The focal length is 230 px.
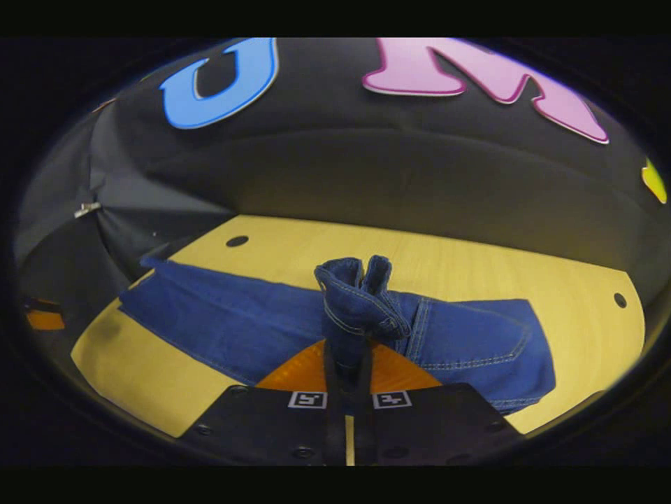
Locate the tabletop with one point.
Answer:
(620, 299)

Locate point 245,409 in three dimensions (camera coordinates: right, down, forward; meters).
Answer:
(-0.035, 0.066, 0.058)

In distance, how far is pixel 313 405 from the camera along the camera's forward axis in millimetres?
67

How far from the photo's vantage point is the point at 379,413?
6.1 cm

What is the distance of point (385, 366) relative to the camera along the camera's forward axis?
108 mm

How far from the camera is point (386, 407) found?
0.211 ft

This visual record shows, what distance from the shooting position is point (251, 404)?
0.206ft

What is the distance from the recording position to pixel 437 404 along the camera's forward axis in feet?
0.198

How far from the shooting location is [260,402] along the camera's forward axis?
65 mm

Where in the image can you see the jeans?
[225,323]

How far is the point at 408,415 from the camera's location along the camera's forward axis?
56 millimetres
